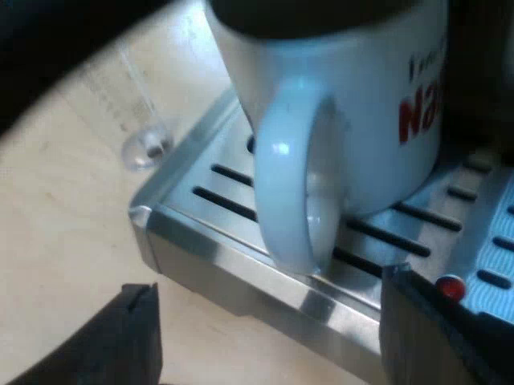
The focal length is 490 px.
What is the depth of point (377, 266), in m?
0.20
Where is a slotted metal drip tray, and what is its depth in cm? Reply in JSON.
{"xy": [193, 216], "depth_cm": 23.6}
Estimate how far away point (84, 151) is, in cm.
37.0
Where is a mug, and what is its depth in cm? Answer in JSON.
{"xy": [336, 79], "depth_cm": 14.9}
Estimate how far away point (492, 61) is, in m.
0.19
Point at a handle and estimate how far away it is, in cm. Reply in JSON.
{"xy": [297, 176], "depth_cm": 13.7}
